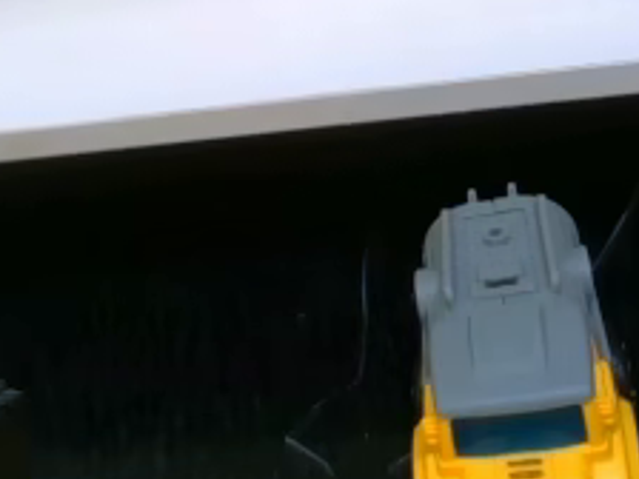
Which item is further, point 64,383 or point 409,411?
point 64,383

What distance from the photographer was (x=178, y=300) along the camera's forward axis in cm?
38.5

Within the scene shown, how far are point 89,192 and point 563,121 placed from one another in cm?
23.4

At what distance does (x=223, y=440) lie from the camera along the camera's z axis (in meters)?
0.317

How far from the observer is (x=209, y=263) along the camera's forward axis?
400mm

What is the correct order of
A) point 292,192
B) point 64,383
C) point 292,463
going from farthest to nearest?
point 292,192 > point 64,383 > point 292,463

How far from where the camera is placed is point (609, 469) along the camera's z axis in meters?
0.216

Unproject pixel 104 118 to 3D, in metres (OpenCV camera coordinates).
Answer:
(-0.072, -0.042, 0.322)

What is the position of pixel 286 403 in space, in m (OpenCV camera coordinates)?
(-0.010, 0.055, 0.323)

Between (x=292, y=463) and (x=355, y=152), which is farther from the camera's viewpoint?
(x=355, y=152)

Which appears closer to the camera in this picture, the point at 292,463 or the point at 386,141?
the point at 292,463

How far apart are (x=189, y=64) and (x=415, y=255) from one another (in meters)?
0.115

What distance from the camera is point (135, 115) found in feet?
1.048

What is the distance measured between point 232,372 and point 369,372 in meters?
0.051

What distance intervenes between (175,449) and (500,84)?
16.1cm

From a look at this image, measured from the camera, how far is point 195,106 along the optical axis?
31.4cm

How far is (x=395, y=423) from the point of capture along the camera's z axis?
30.4 cm

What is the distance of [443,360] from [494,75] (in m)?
0.105

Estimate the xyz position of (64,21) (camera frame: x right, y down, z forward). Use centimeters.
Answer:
(-10.9, -9.5, 40.8)

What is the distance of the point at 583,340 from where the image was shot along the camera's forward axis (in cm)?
22.2

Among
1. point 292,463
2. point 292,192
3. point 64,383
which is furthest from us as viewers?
point 292,192

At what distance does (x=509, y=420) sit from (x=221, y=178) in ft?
0.854

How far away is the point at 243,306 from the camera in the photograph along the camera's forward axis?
1.219 feet
